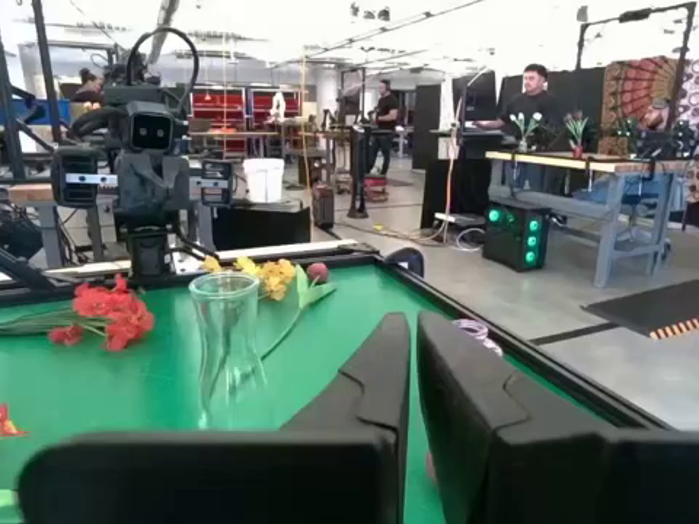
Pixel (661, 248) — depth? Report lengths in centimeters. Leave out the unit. 338.5
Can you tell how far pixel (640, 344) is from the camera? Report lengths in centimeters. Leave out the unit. 232.7
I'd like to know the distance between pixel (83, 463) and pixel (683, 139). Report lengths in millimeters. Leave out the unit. 4106
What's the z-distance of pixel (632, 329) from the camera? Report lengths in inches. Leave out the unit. 97.4
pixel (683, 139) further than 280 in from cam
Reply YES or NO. NO.
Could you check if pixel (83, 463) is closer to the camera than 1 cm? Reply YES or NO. NO.
